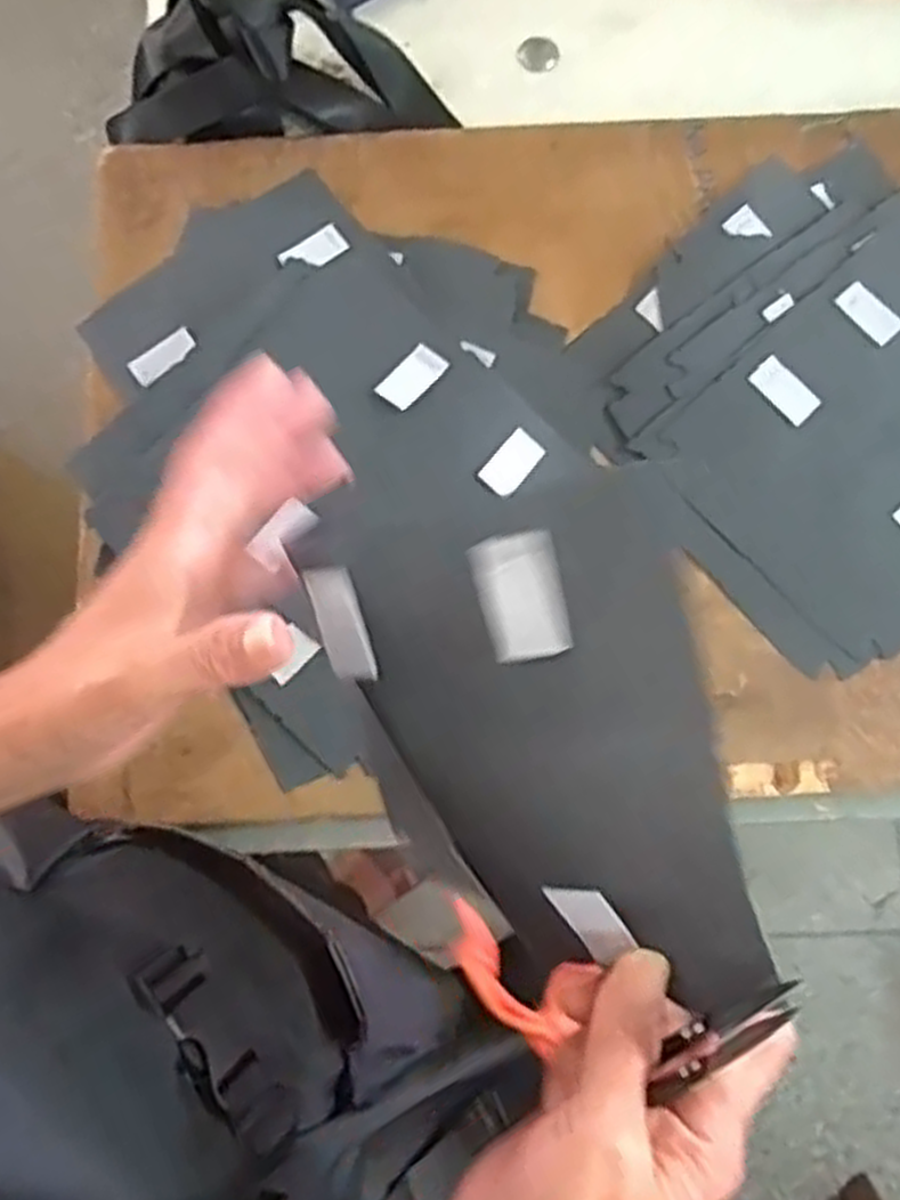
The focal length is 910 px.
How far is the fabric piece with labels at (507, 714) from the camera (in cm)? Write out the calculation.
Edge pixels: (585, 476), (722, 1027)
Actual size ~ 17.3 cm
Size in the image = sqrt((722 - 585)**2 + (1027 - 476)**2) = 568 px
Distance = focal length * actual size / size in the image = 910 * 17.3 / 568 = 27.7 cm
